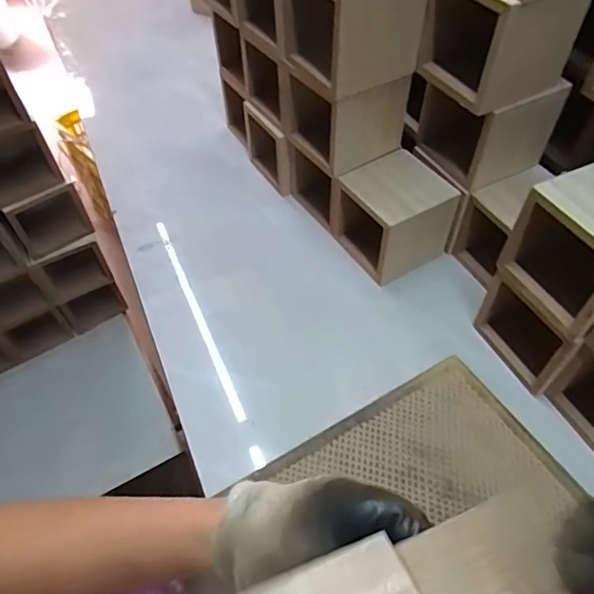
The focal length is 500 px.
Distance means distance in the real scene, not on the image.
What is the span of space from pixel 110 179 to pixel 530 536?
603 mm

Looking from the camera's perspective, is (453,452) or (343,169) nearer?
(453,452)

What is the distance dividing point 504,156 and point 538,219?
123mm

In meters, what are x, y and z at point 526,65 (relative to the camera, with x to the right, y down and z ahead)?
(0.186, -0.188, 0.416)

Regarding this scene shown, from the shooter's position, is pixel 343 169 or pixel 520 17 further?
pixel 343 169

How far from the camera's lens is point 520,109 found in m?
0.444

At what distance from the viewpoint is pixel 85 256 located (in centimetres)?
69.8

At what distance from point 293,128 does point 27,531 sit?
1.452ft

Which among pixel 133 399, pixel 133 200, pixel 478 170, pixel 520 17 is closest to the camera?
pixel 520 17

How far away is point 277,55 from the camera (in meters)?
0.496

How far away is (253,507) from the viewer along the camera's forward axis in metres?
0.309

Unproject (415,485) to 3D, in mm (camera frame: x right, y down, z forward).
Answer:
(95, 151, 407)

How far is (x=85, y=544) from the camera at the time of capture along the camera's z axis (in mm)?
319

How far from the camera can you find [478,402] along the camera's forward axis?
0.450 metres

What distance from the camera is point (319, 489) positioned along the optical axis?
305 millimetres

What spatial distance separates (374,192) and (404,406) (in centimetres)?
21.3

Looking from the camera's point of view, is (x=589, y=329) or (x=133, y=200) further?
(x=133, y=200)

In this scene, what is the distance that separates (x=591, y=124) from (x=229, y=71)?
16.12 inches

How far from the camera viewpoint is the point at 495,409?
0.445m

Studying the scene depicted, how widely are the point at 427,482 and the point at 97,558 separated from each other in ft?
0.818

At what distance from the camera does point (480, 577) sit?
0.265 metres

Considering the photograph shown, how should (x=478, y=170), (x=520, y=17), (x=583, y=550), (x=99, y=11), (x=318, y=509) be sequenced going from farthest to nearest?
(x=99, y=11)
(x=478, y=170)
(x=520, y=17)
(x=318, y=509)
(x=583, y=550)

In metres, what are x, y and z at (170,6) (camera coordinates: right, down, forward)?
(-0.244, -0.561, 0.960)
